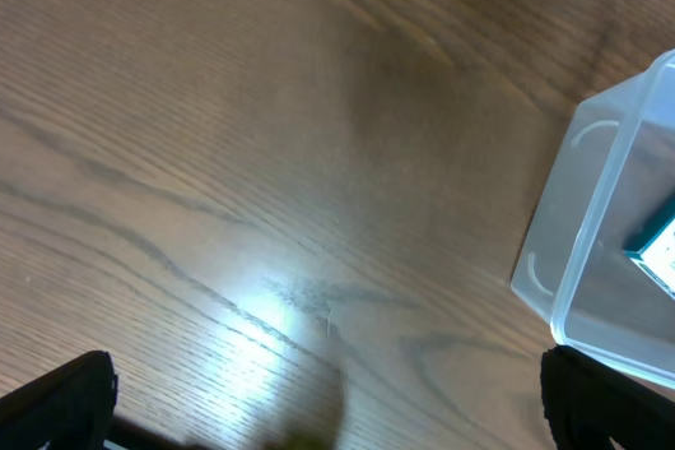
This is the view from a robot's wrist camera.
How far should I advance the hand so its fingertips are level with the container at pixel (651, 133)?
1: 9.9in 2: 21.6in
1
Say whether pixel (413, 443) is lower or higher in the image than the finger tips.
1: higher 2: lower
2
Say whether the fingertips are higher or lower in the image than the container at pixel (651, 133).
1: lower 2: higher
1
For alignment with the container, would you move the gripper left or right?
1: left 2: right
2
